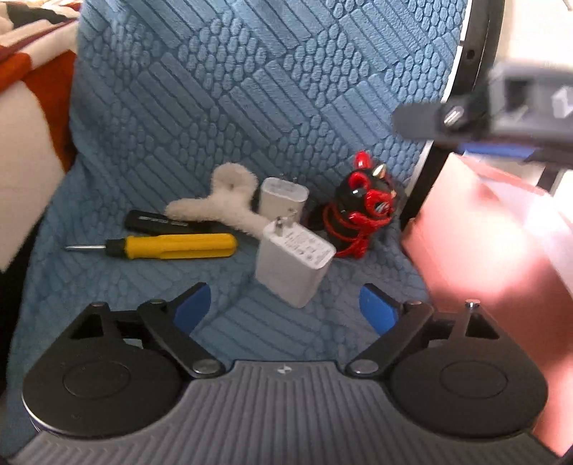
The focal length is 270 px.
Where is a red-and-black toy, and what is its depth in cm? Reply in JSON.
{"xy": [362, 204], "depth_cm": 23.7}
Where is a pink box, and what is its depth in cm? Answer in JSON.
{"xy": [494, 243], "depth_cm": 17.4}
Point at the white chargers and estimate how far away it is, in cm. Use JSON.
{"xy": [292, 261], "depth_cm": 19.3}
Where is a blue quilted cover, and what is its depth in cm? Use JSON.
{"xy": [251, 89], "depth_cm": 20.9}
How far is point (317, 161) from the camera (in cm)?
25.7
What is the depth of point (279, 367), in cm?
6.1
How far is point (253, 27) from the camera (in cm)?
17.4
